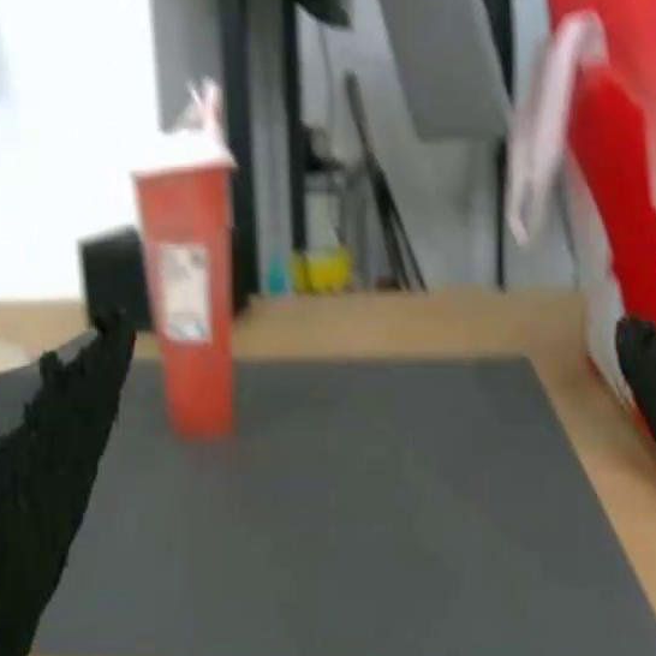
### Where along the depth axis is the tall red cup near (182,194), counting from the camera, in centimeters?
I'd estimate 45.8 centimeters.

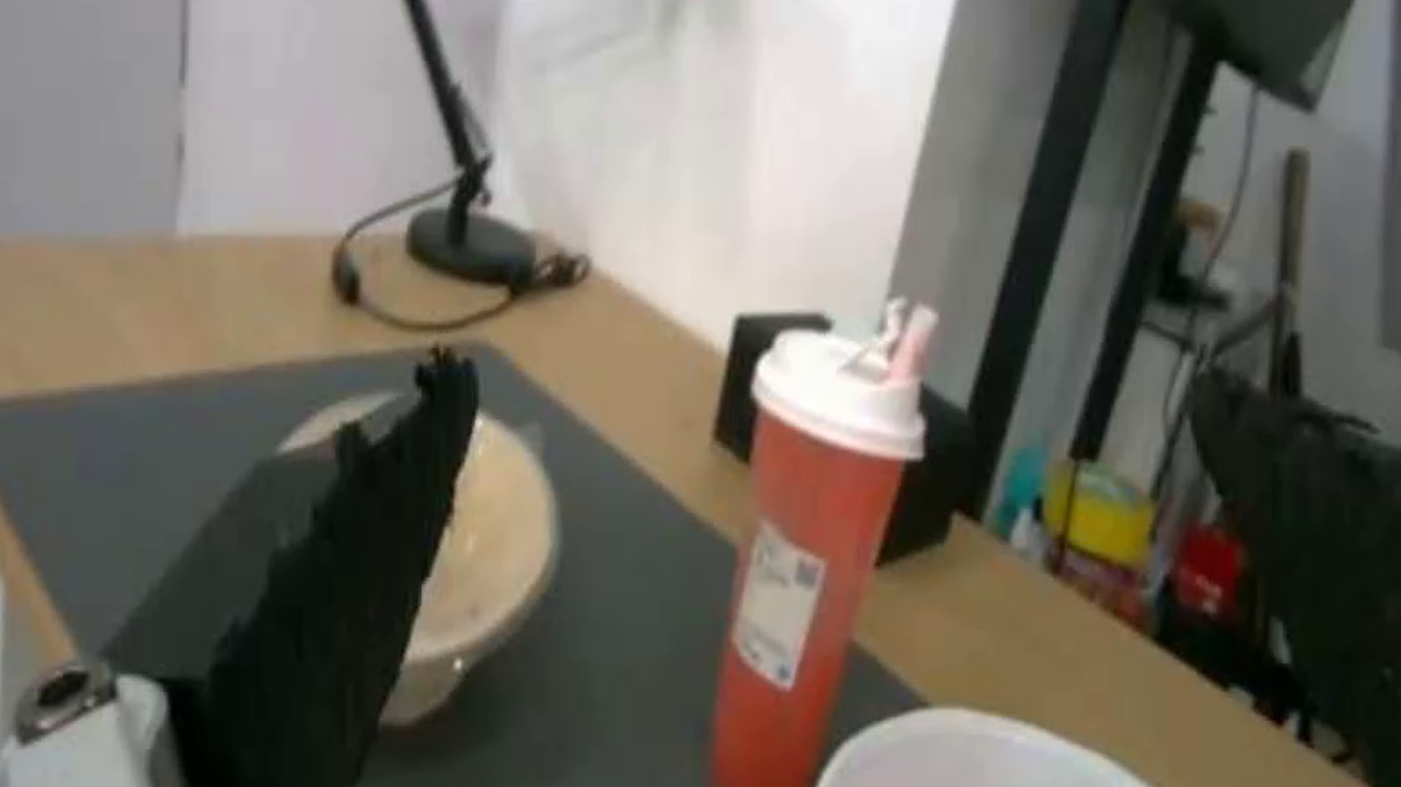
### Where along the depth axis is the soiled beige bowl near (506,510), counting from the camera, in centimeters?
I'd estimate 53.3 centimeters.

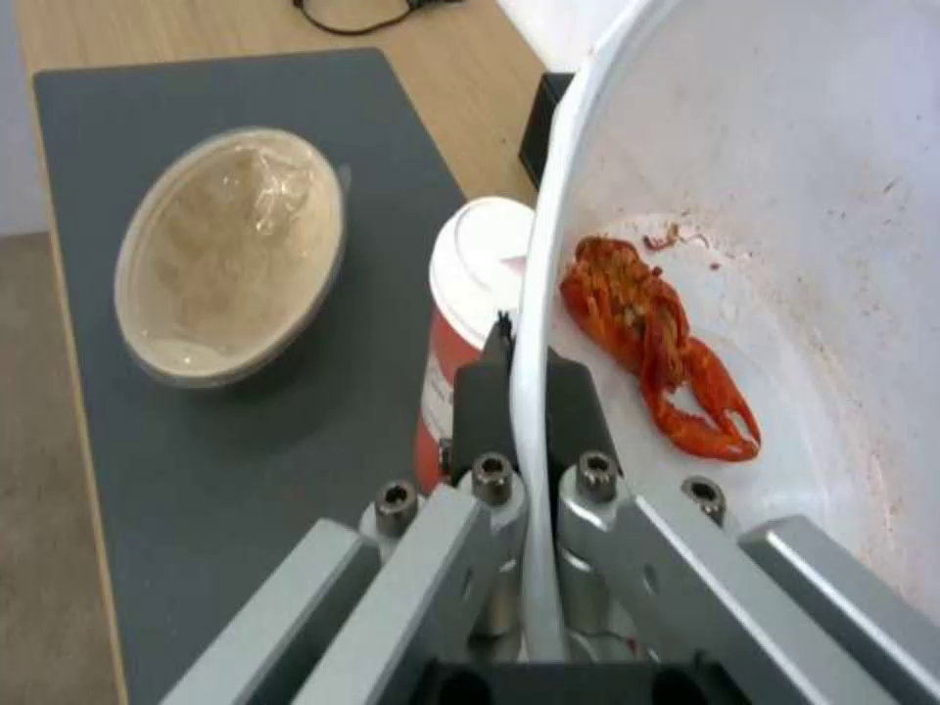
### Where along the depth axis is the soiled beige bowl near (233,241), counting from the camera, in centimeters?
I'd estimate 42.9 centimeters.

